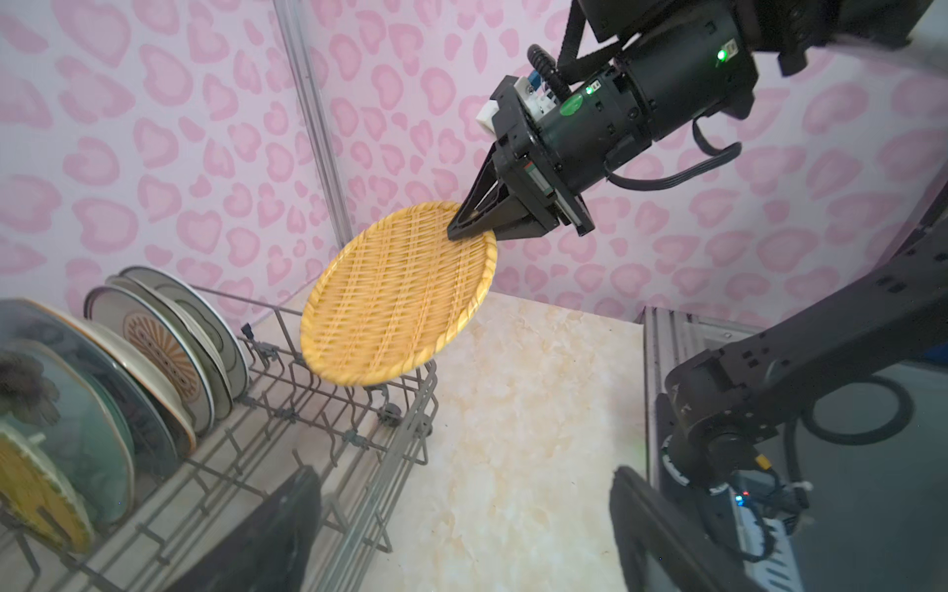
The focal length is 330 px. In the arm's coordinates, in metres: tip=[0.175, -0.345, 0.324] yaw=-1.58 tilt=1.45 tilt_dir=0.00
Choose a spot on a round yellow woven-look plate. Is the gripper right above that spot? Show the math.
Round yellow woven-look plate: pixel (400, 290)
Spot straight below the gripper: below the picture
Gap right in the picture ≈ -0.052 m
Gap up in the picture ≈ 0.190 m
Picture right, in the arm's axes = (cos(yaw), sin(yaw)) = (cos(-1.58), sin(-1.58)) = (-0.009, -1.000)
Picture up, in the arm's axes = (-sin(yaw), cos(yaw)) = (1.000, -0.009)
Move = gap right · picture right + gap up · picture up = -0.052 · (-0.009, -1.000) + 0.190 · (1.000, -0.009) = (0.190, 0.050) m
Goal = tip + move = (0.175, -0.345) + (0.190, 0.050) = (0.365, -0.295) m
Distance to move = √(0.190² + 0.050²) = 0.196 m
Lined up (within 0.02 m)? 0.196 ≥ 0.02, so no
